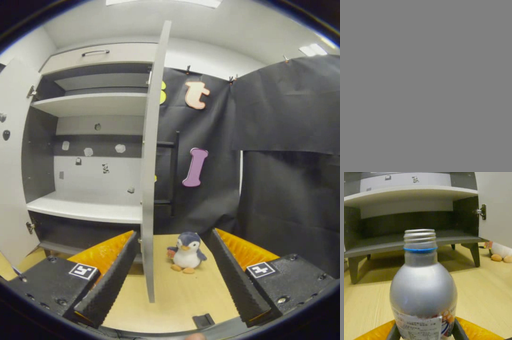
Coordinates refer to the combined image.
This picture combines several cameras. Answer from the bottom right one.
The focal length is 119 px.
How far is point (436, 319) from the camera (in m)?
0.084
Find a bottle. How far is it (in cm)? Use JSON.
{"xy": [424, 299], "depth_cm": 8.2}
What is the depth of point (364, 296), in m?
0.298
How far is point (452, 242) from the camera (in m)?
0.330
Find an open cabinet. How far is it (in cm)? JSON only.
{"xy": [409, 194], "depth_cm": 32.3}
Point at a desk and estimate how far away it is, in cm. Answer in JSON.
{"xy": [507, 295], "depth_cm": 26.0}
